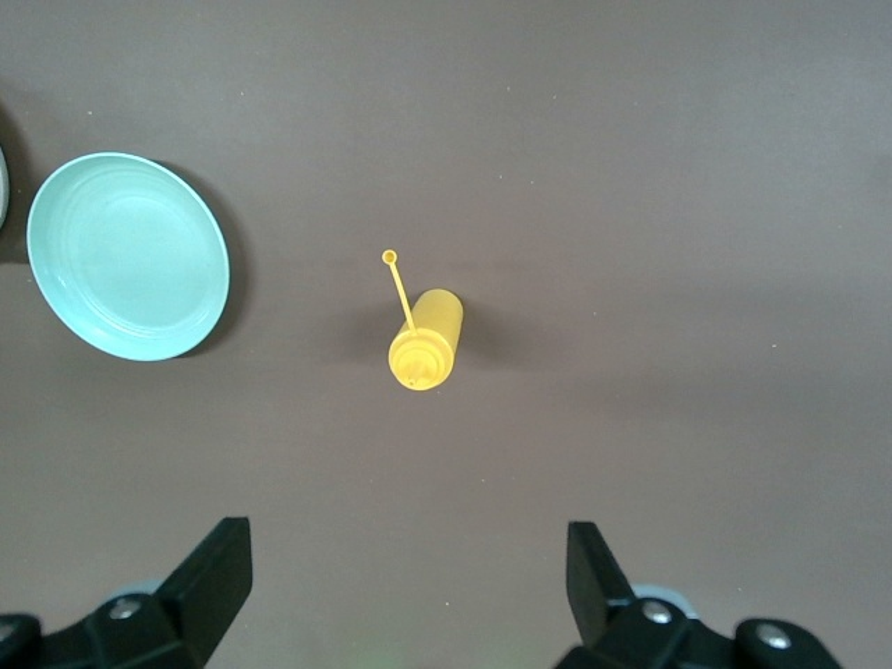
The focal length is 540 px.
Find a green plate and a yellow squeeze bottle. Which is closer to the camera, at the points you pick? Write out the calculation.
Green plate: pixel (126, 243), depth ≈ 52.4 cm
Yellow squeeze bottle: pixel (425, 342), depth ≈ 37.9 cm
Comparison: 37.9 < 52.4
Closer to the camera: yellow squeeze bottle
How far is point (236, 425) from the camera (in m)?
0.58
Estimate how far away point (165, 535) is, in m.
0.63
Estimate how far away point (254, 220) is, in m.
0.51
